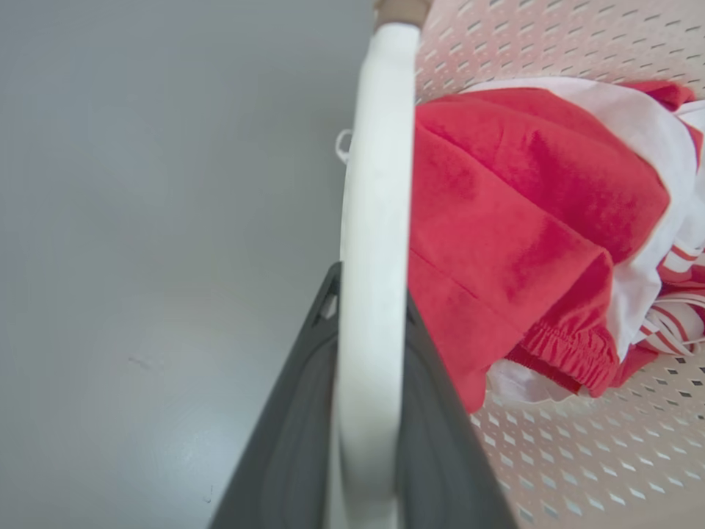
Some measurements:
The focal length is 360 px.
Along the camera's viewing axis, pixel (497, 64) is 17.0 centimetres out.
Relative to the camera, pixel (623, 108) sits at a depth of 16.6 centimetres.
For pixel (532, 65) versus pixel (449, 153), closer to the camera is pixel (449, 153).
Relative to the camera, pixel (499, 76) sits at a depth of 17.8 centimetres.
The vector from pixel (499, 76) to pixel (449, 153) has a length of 8.3 centimetres.
